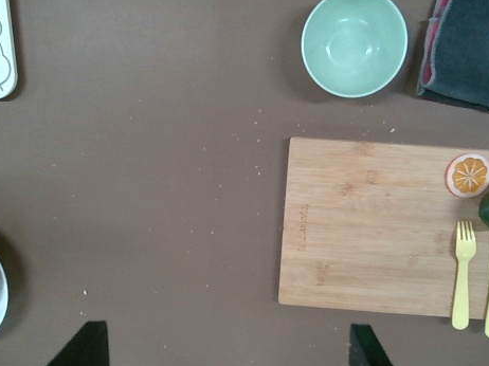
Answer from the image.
The green bowl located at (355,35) sits 42.8 cm from the gripper's fingertips.
Relative to the gripper, the wooden board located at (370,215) is on the right.
The depth of the wooden board is 54.5 cm.
